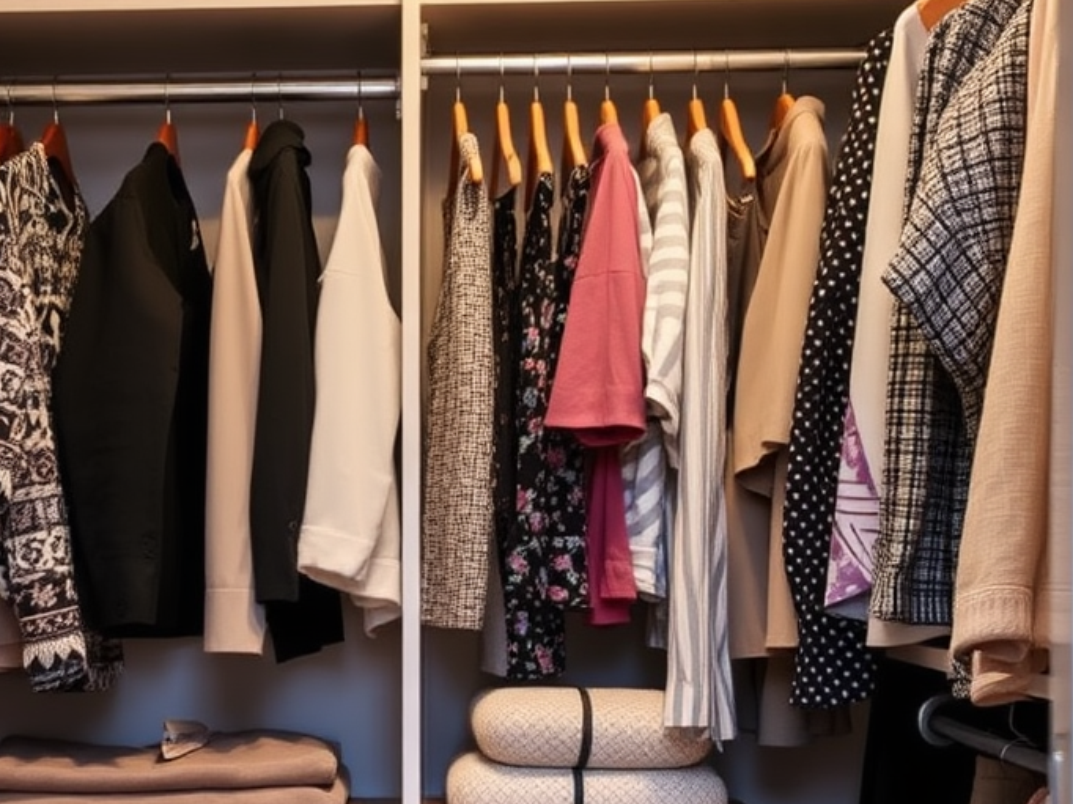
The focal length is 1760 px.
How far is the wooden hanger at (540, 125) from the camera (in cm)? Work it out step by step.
Edges: (535, 83), (549, 176)
Real size ≈ 13.0 cm
Size in pixels = √((549 - 535)² + (176 - 83)²) = 94 px
Distance = focal length × real size / size in pixels = 1760 × 13.0 / 94 = 243.4 cm
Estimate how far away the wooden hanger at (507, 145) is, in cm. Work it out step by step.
Edges: (499, 87), (514, 190)
Real size ≈ 14.6 cm
Size in pixels = √((514 - 499)² + (190 - 87)²) = 104 px
Distance = focal length × real size / size in pixels = 1760 × 14.6 / 104 = 247.1 cm
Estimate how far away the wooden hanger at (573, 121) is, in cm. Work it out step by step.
Edges: (567, 78), (583, 166)
Real size ≈ 12.4 cm
Size in pixels = √((583 - 567)² + (166 - 78)²) = 89 px
Distance = focal length × real size / size in pixels = 1760 × 12.4 / 89 = 245.2 cm
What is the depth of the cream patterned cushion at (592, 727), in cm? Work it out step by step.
Edges: (471, 733), (707, 734)
Real size ≈ 31.3 cm
Size in pixels = √((707 - 471)² + (734 - 733)²) = 236 px
Distance = focal length × real size / size in pixels = 1760 × 31.3 / 236 = 233.4 cm
